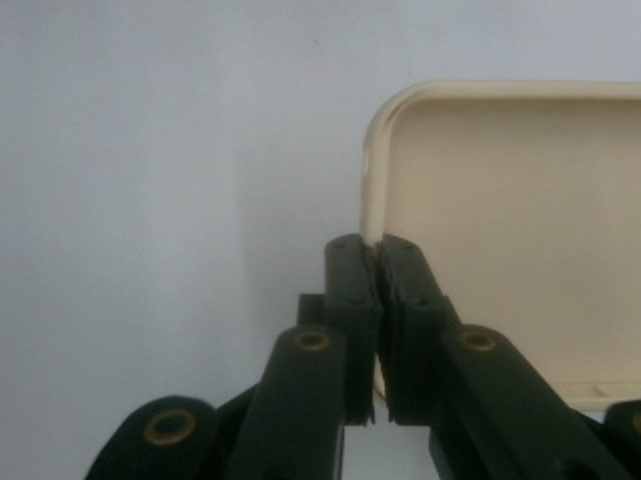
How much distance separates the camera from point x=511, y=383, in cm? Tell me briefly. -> About 6.0 cm.
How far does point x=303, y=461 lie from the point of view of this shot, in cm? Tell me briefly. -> Point x=303, y=461 sits about 4.7 cm away.
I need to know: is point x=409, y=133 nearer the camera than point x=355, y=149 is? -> yep
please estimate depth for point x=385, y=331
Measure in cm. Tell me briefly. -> 8.5 cm or so.
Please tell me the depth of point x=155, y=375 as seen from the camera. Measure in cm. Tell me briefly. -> That's 15.8 cm.
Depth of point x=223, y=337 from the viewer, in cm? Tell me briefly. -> Close to 16.5 cm.
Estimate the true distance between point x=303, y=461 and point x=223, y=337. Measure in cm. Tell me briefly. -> Approximately 12.4 cm.
